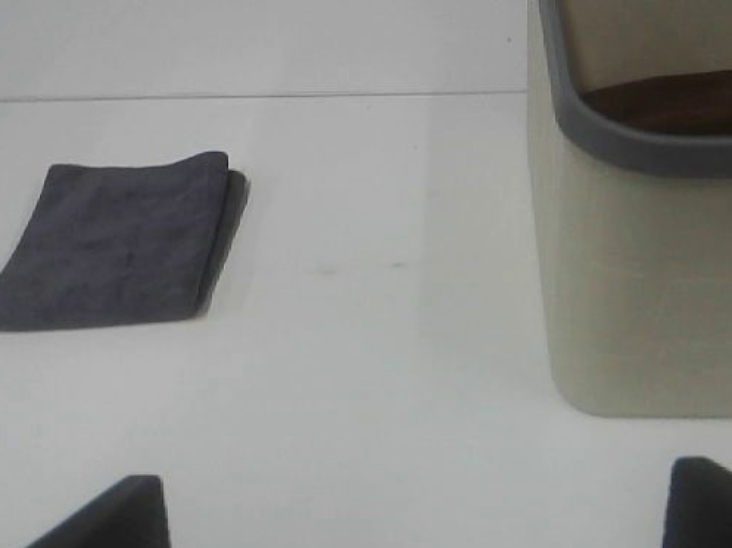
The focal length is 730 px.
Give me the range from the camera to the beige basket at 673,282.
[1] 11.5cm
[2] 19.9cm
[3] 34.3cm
3
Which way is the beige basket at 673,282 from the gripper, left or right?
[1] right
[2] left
1
